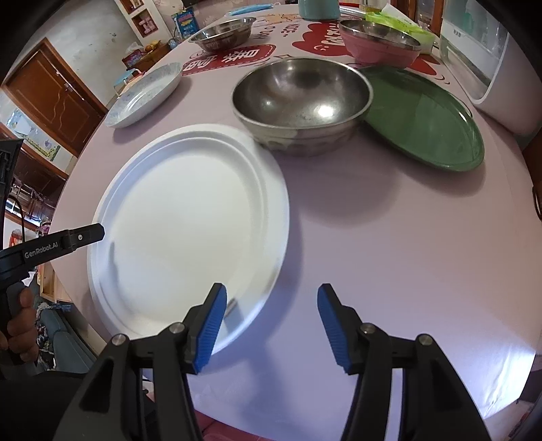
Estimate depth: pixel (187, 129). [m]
0.187 m
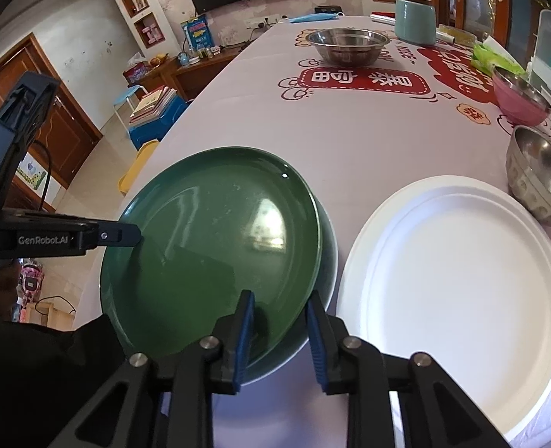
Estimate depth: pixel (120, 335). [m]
0.134 m
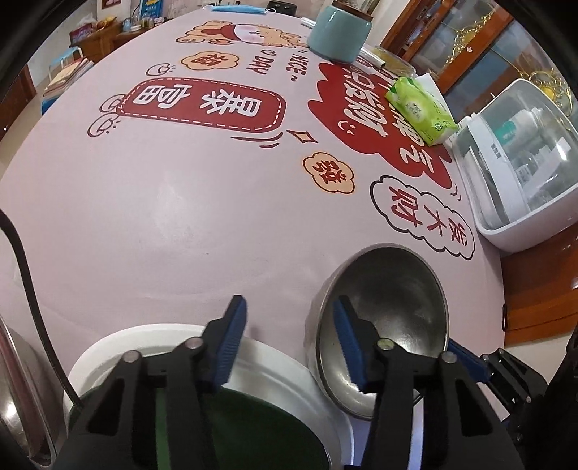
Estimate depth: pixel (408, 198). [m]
0.239 m
